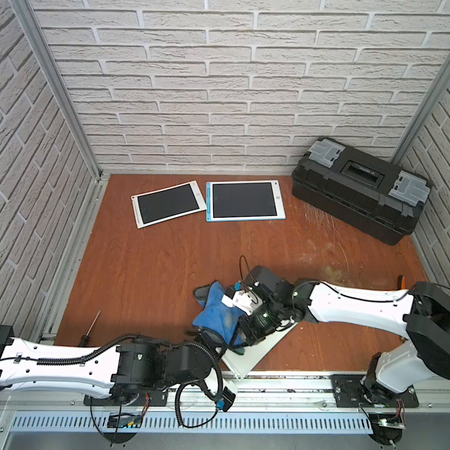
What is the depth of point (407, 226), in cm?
93.5
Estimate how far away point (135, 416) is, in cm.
73.6
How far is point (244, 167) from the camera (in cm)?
125.5
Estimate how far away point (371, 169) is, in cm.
100.8
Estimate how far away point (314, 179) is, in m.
1.022
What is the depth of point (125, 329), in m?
0.852
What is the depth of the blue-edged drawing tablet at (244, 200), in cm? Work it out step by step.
Physical size ≈ 29.2 cm
Edge pixels: (205, 201), (283, 199)
Size in pixels = √((283 − 205)² + (201 − 199)²) = 78 px
Focal length ≈ 310 px
Distance = focal length × physical size / size in pixels = 310 × 29.2 / 78 = 116.1 cm
